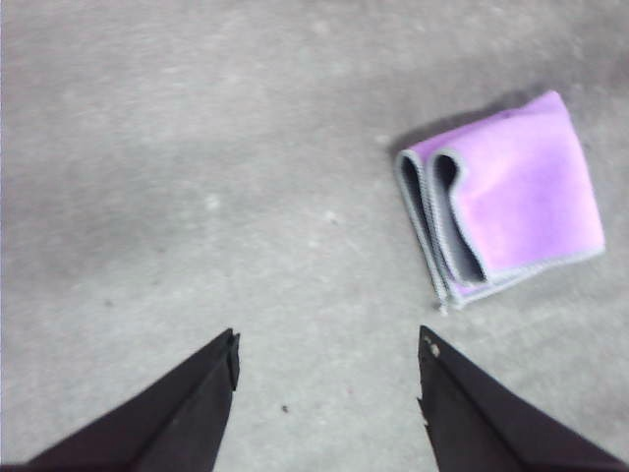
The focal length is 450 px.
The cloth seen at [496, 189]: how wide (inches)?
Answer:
5.5
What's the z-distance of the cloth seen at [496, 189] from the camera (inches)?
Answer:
12.4
